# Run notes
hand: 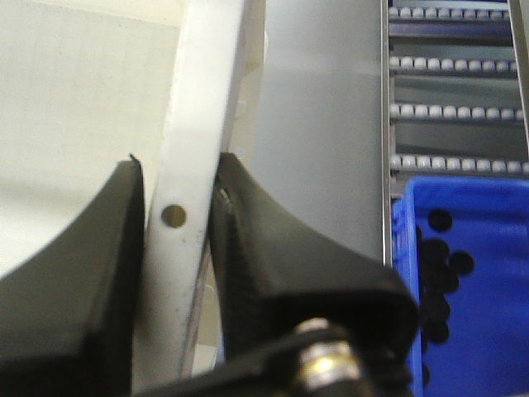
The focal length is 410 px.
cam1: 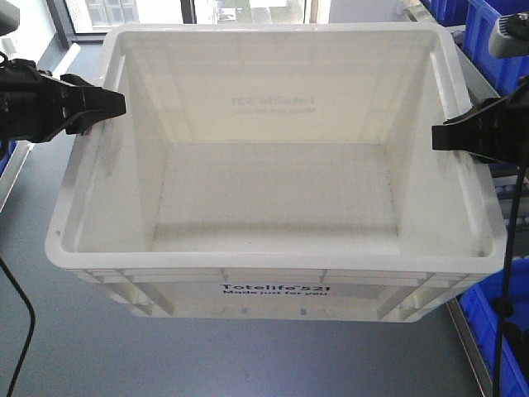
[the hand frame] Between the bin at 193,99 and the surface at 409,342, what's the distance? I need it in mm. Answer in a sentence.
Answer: The distance from the bin at 193,99 to the surface at 409,342 is 74 millimeters.
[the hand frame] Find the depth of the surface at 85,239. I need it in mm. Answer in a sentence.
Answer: The surface at 85,239 has a depth from the camera of 74 millimeters.
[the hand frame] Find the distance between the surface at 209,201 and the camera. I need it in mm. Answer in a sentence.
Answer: The surface at 209,201 appears at a camera distance of 102 millimeters.
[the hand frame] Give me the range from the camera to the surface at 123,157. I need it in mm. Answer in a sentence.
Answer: In camera coordinates, the surface at 123,157 has a depth of 319 millimeters.
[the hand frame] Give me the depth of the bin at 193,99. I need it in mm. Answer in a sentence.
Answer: The image puts the bin at 193,99 at a depth of 105 millimeters.
